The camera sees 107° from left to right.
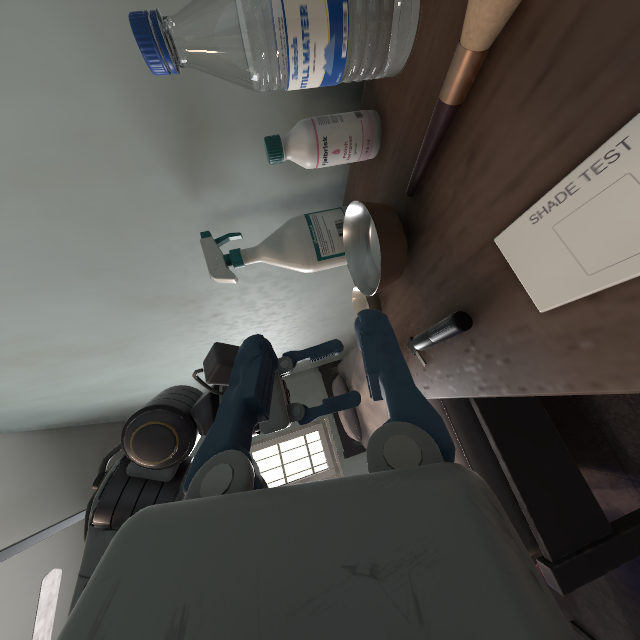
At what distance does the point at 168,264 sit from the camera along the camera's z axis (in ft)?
1.61

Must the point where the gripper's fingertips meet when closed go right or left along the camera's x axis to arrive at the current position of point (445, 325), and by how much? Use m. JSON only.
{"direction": "right", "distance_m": 0.124}

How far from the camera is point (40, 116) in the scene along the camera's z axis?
0.24 meters

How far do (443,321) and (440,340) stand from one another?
2.6cm

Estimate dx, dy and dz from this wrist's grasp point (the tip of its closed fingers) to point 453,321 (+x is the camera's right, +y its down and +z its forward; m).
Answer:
(0.125, -0.010, 0.091)

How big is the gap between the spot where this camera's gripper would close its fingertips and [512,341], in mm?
165

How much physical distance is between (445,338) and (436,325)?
1.6 cm

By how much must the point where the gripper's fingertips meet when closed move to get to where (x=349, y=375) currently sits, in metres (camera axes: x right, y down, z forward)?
(0.267, 0.486, 1.966)

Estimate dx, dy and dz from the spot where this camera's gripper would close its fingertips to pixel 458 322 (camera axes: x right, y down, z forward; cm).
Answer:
(12.9, -0.9, 9.0)

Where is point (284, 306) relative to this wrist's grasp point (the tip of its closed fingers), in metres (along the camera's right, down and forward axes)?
(-0.129, -0.061, 0.745)

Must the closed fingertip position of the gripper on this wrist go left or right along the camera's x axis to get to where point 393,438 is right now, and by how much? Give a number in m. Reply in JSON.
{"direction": "right", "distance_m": 0.022}

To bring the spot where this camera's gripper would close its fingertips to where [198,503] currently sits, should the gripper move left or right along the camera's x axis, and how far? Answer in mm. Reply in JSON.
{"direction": "left", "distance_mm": 21}

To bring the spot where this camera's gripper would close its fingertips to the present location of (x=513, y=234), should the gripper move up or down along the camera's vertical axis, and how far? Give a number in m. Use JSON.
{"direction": "up", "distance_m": 0.068}

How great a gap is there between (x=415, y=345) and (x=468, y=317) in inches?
3.29

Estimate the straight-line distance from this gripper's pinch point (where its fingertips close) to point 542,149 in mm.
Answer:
170

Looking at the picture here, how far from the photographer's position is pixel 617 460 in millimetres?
781

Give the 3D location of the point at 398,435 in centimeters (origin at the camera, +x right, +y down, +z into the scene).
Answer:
(2.1, 3.0, 6.1)

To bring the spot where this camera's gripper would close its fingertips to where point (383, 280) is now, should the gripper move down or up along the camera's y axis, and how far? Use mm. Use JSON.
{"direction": "up", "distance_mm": 57}

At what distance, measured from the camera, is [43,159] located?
0.896 ft

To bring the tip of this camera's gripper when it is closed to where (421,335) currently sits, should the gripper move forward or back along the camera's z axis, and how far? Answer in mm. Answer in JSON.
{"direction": "forward", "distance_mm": 150}
